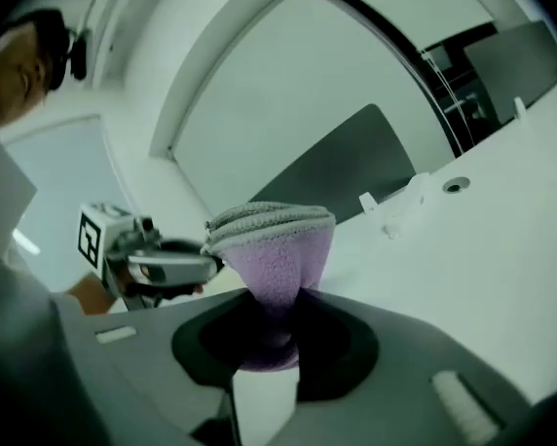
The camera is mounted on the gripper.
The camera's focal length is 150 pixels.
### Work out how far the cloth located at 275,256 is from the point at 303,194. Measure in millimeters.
approx. 411 mm

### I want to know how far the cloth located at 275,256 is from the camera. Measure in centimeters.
approx. 8.2 cm

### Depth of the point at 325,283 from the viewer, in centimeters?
approx. 29.3 cm

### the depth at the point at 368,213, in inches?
approx. 15.3 in

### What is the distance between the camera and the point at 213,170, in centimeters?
approx. 87.7 cm

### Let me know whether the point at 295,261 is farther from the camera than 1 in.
yep

